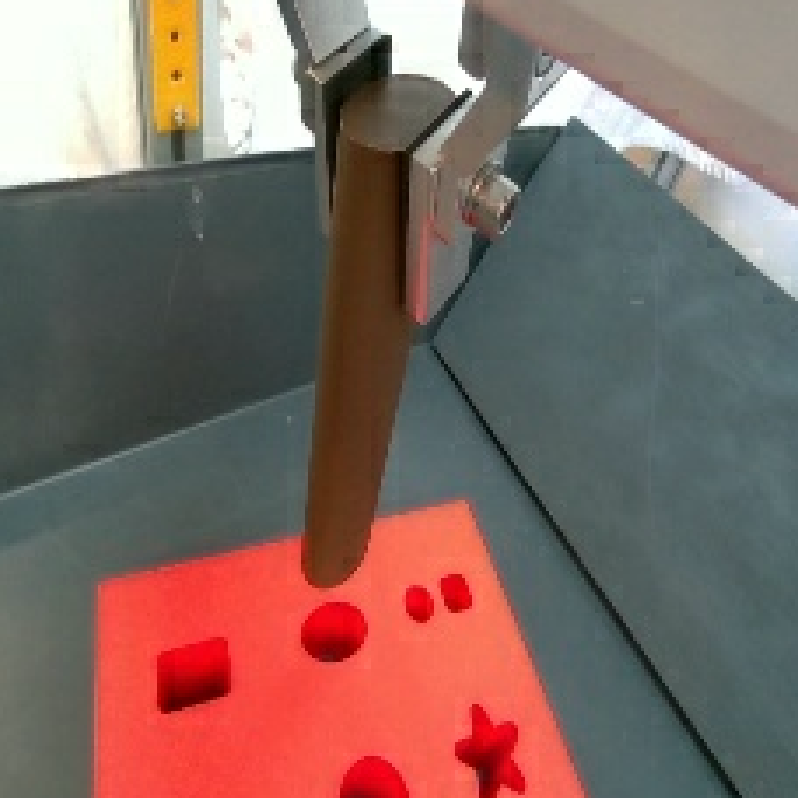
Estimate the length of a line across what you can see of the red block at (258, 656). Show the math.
True size ~ 23.2 cm
Edges: (99, 656), (530, 656)
Size in the image = 530 - 99 = 431 px
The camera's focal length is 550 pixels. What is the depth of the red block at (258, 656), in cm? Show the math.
Depth = focal length * true size / size in the image = 550 * 23.2 / 431 = 29.6 cm
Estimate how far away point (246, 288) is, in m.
0.41
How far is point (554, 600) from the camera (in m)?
0.40
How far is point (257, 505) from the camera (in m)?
0.39
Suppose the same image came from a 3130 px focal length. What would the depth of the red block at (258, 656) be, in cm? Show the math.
Depth = focal length * true size / size in the image = 3130 * 23.2 / 431 = 168.5 cm
